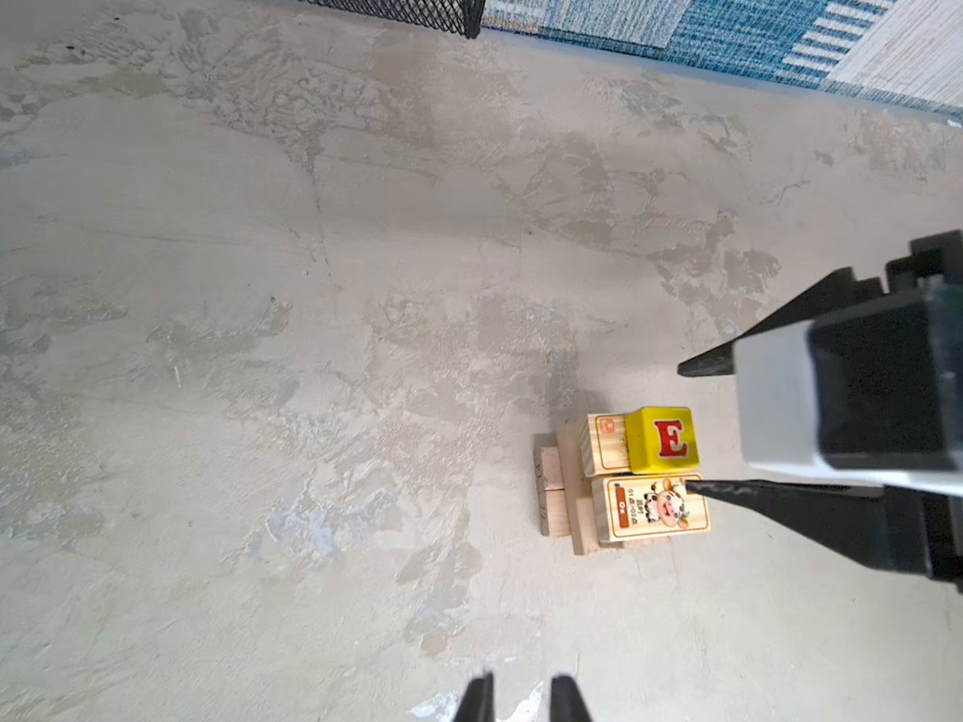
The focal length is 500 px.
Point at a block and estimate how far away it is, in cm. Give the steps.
Pixel: (662, 449)
Edges: (625, 442), (694, 437)
Apparent size = sqrt((694 - 625)^2 + (442 - 437)^2) = 69 px
True size: about 3.4 cm
Depth = focal length * true size / apparent size = 500 * 3.4 / 69 = 24.6 cm
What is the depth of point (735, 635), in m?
0.325
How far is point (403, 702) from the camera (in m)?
0.260
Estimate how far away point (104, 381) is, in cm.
26.2
